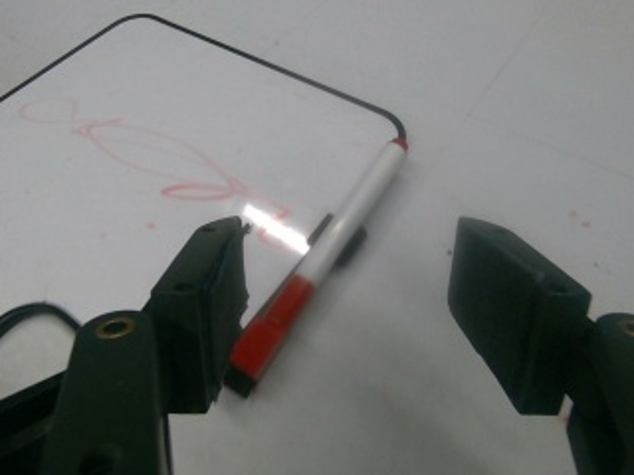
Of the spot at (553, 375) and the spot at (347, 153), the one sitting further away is the spot at (347, 153).
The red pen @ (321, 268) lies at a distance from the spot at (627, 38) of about 0.218 m.
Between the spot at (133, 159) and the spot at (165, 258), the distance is 0.061 m.
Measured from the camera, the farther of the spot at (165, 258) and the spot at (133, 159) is the spot at (133, 159).
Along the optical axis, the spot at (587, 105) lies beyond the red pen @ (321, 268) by 0.049 m.
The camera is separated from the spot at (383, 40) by 0.247 m.
